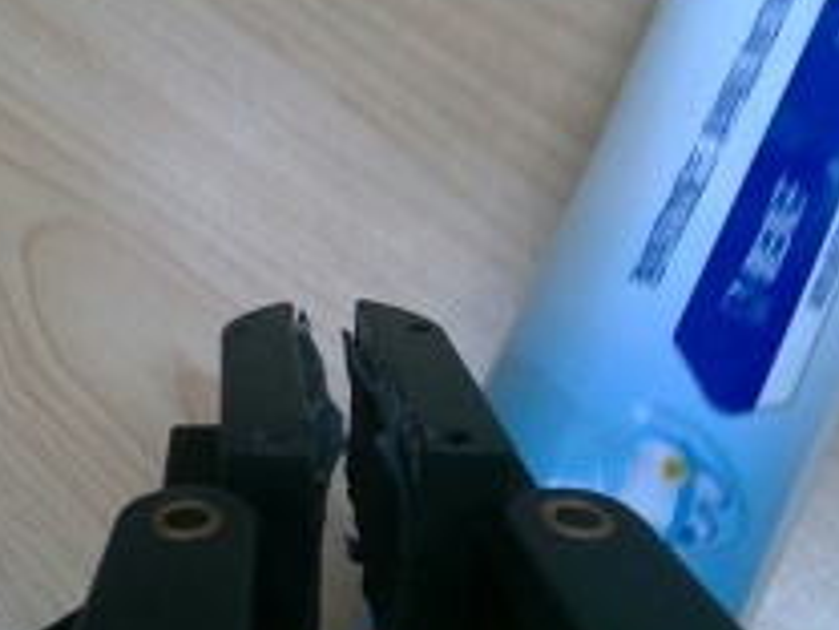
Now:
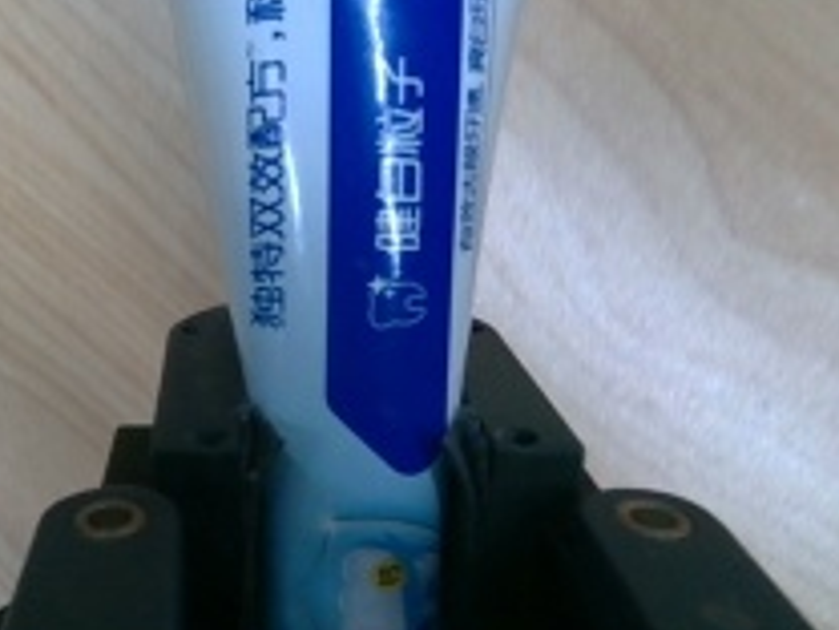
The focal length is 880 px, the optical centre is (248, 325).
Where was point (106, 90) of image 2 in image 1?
[458, 128]
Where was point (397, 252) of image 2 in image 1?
moved
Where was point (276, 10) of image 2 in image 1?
moved
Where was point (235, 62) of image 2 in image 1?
moved
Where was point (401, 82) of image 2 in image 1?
moved
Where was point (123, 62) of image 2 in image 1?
[476, 101]
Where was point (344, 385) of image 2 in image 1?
moved
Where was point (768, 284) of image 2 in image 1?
out of view
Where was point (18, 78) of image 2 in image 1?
[355, 119]
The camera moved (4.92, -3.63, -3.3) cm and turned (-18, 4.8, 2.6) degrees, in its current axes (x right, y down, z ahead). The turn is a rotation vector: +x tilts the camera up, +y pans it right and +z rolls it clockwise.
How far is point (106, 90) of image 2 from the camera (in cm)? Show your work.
Match in image 1: (458, 128)
Lens distortion: small
With the camera's turn undone = (458, 128) rotated by (18, -4.8, -2.6) degrees = (387, -199)
Disparity in y = -199 − 90 = -289 px
Pixels from centre = -199 − 325 = -524 px
Depth = (focal length × move down − pixels from centre × move ahead) ÷ disparity = (880 × (-3.63) − (-524) × (-3.3)) ÷ (-289) = (-3194.4 − 1729.2) ÷ (-289) = -4923.6 ÷ (-289) = 17.0 cm
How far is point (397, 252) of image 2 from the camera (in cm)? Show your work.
Match in image 1: it moved, so can't triangulate
Depth by eye ≈ 7.5 cm
